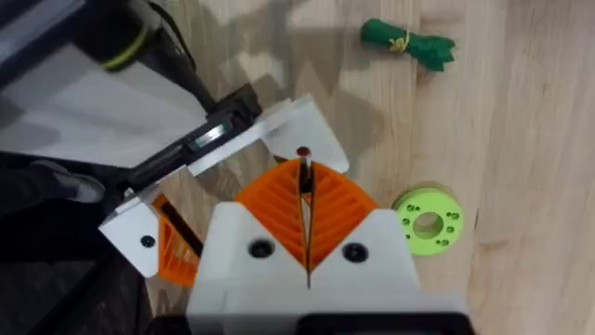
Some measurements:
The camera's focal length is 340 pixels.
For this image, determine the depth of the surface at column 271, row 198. The surface at column 271, row 198 sits about 169 mm away.
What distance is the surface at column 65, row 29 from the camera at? 85 mm, roughly.
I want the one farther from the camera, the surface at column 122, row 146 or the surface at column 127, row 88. The surface at column 122, row 146 is the farther one.
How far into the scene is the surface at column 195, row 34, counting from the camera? Maybe 369 mm.
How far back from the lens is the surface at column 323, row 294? Somewhere near 114 mm.
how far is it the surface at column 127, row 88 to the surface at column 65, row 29 Close to 55 mm.
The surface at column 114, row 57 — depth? The depth is 101 mm.
